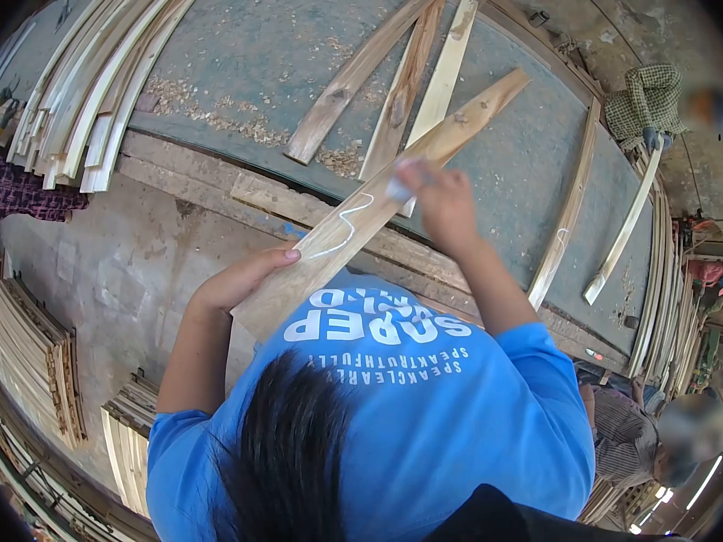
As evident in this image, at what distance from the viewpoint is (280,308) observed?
0.299 m

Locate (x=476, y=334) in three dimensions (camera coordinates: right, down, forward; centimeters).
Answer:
(12.0, 6.6, 26.7)

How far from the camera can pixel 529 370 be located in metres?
0.284

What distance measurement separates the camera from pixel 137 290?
108.4 cm

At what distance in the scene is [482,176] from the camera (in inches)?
23.15

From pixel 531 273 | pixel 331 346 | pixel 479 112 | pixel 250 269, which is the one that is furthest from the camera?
pixel 531 273

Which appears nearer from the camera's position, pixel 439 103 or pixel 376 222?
pixel 376 222

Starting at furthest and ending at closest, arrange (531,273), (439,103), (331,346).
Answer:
(531,273) → (439,103) → (331,346)

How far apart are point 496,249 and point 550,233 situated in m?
0.215

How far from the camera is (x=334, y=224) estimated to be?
0.331 meters

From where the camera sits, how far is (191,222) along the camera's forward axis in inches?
44.05

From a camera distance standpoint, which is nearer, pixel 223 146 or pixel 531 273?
pixel 223 146

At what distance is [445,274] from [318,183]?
0.320 metres

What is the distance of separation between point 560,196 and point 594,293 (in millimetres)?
341

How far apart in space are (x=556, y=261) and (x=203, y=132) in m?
0.894

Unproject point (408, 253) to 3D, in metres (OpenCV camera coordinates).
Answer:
(0.095, -0.035, 0.556)

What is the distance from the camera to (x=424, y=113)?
0.526 m

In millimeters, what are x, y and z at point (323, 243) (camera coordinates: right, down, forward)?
(-45, -33, 325)

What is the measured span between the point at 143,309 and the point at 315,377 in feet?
4.765

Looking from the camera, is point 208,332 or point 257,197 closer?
point 208,332

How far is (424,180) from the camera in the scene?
33.5 centimetres

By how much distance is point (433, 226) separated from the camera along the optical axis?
33.6 cm

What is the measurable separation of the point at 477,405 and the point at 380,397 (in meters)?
0.079
